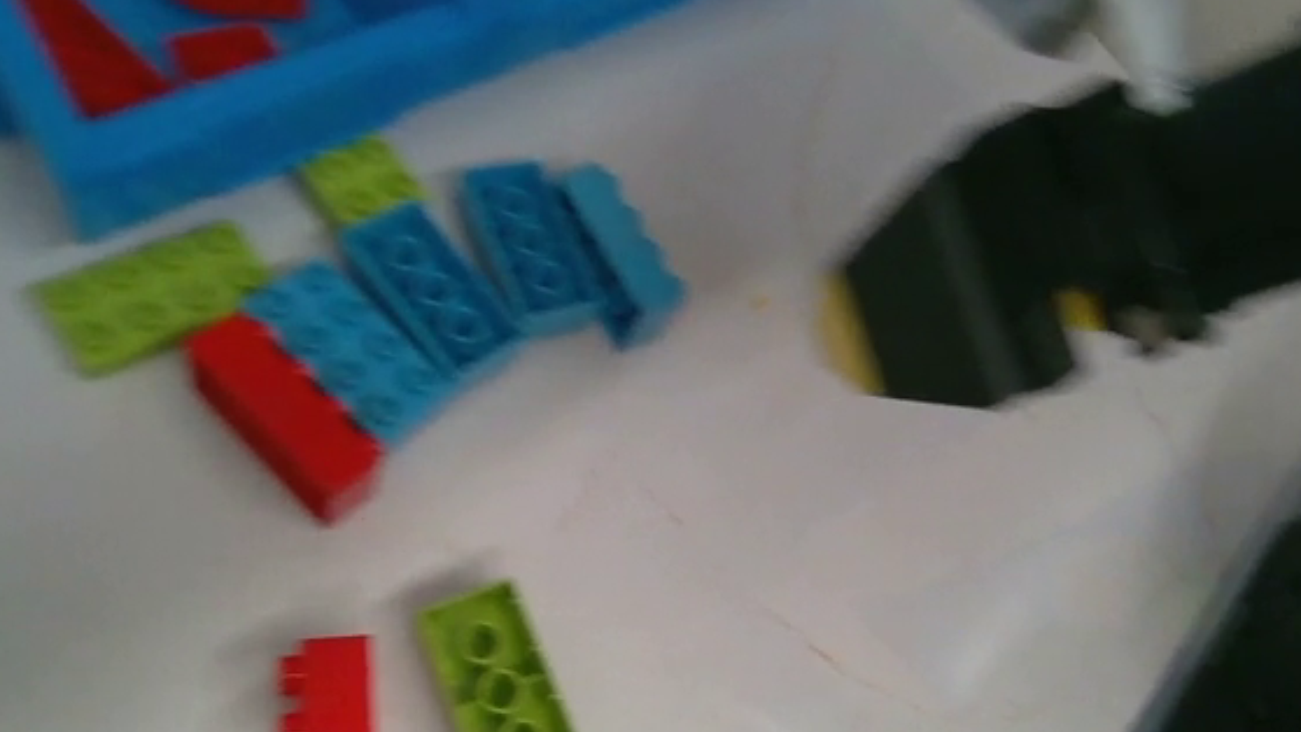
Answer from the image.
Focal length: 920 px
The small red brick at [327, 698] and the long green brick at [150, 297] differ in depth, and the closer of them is the small red brick.
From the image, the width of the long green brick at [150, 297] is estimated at 3 centimetres.
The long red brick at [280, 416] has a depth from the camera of 27 centimetres.
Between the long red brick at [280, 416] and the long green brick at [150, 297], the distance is 7 centimetres.
